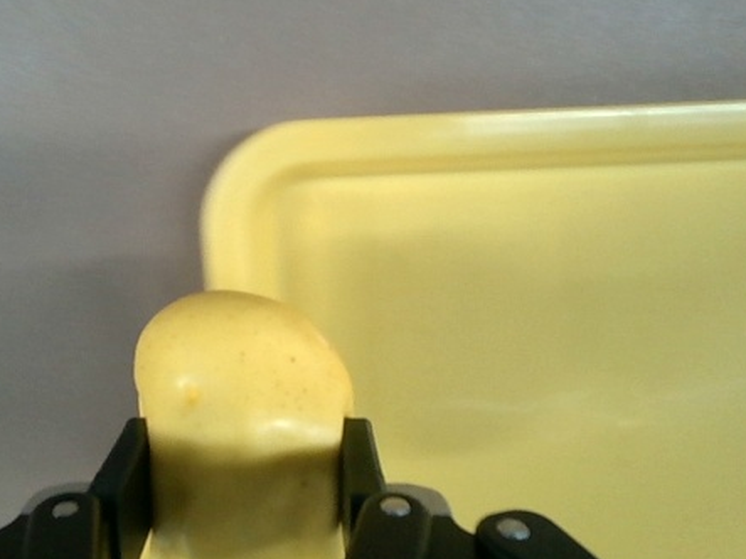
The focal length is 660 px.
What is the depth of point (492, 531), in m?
0.108
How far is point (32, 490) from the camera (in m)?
0.283
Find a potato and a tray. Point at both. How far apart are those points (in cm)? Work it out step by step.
Potato: at (245, 389), depth ≈ 13.8 cm
Tray: at (566, 300), depth ≈ 25.9 cm
Gap in the image plane ≈ 12.0 cm
Depth gap = 25.9 − 13.8 = 12.1 cm
Straight-line distance = √(gap in the image plane² + depth gap²) = √(12.0² + 12.1²) = 17.0 cm
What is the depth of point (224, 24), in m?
0.237
